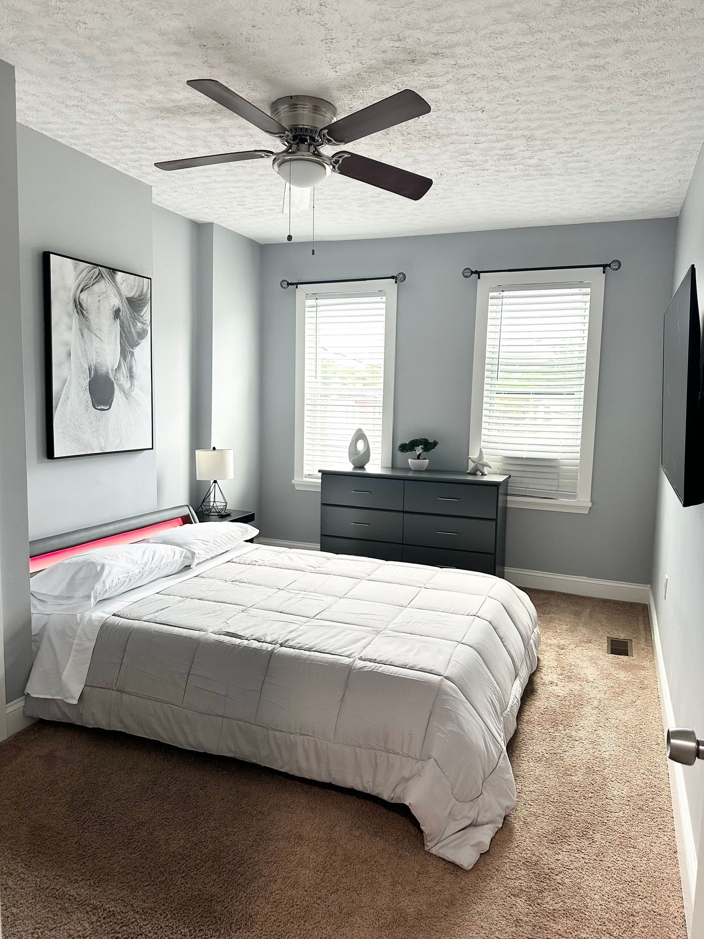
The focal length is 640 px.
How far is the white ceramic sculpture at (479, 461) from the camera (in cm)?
484.4
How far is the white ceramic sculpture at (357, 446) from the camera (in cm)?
512.1
